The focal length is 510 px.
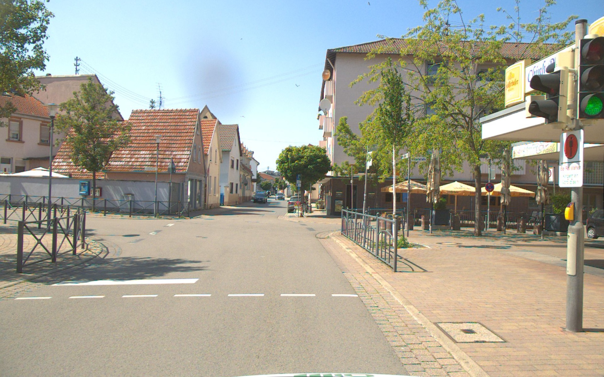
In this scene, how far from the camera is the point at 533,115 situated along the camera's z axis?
226 inches

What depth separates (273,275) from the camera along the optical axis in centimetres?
925

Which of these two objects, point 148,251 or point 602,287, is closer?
point 602,287

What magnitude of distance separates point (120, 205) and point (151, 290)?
2708 centimetres

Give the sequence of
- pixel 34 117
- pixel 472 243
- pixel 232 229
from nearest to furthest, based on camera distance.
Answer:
pixel 472 243, pixel 232 229, pixel 34 117

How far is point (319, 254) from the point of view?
42.6 feet

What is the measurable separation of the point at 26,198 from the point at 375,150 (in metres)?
25.2

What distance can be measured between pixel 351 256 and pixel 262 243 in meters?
4.11

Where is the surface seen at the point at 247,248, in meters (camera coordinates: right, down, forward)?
(-1.69, 1.70, 14.33)

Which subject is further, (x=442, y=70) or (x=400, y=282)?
(x=442, y=70)

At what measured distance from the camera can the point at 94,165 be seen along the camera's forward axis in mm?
31345

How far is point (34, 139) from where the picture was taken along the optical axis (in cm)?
4470

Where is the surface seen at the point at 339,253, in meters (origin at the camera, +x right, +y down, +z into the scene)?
(0.88, 1.72, 13.58)

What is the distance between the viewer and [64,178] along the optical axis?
1448 inches

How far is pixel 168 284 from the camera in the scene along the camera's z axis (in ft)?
27.1

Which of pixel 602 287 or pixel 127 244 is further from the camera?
pixel 127 244

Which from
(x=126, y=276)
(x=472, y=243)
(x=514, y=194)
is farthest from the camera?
(x=514, y=194)

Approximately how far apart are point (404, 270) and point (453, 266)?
1.12 m

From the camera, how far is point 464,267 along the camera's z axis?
1012cm

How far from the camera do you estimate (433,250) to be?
1324 cm

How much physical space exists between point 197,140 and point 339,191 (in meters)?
11.8

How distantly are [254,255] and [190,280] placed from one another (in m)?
4.12

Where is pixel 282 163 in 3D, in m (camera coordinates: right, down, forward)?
(-1.81, -1.59, 37.71)
